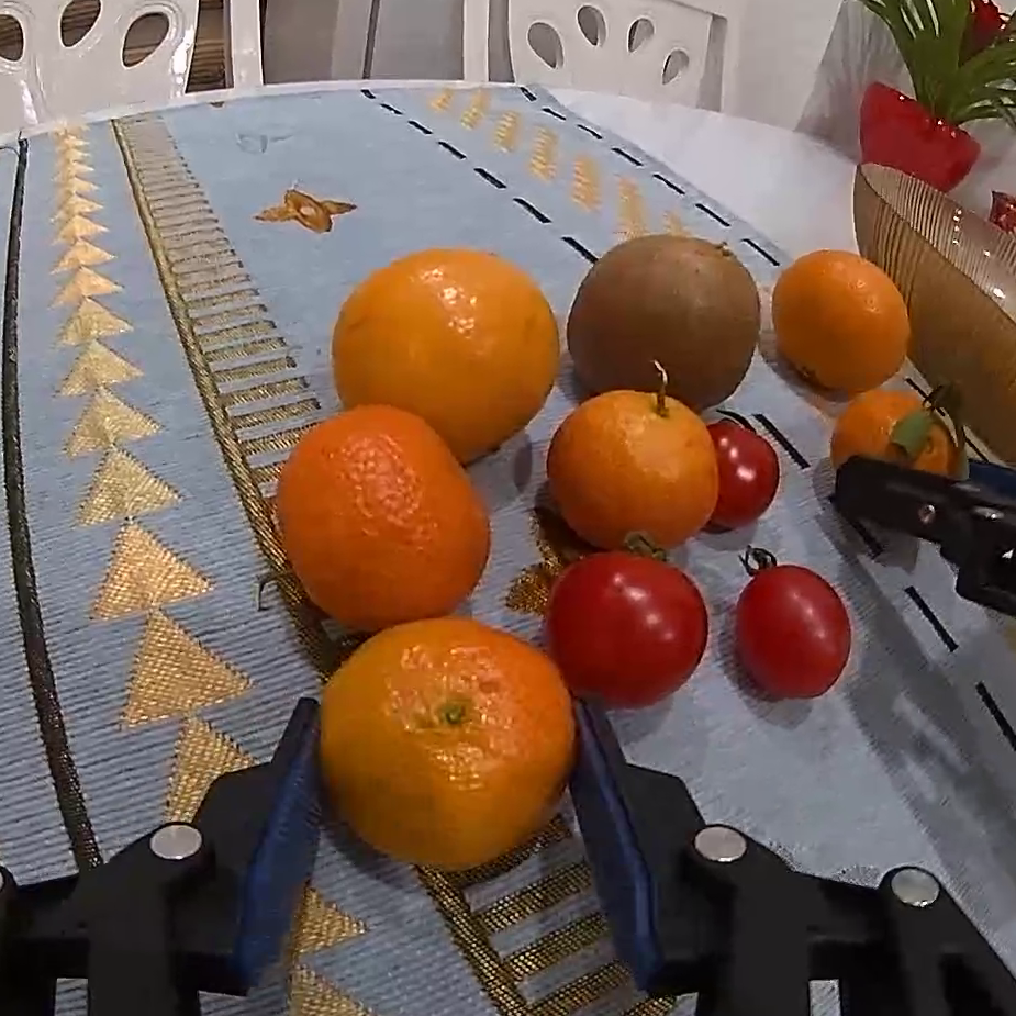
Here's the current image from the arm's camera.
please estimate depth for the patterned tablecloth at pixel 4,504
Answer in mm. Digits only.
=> 149
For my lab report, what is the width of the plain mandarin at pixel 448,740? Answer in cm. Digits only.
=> 4.1
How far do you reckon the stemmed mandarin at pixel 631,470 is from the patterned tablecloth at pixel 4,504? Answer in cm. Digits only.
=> 15.4
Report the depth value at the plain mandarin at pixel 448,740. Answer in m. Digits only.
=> 0.098
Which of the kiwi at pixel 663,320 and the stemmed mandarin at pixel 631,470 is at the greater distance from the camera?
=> kiwi
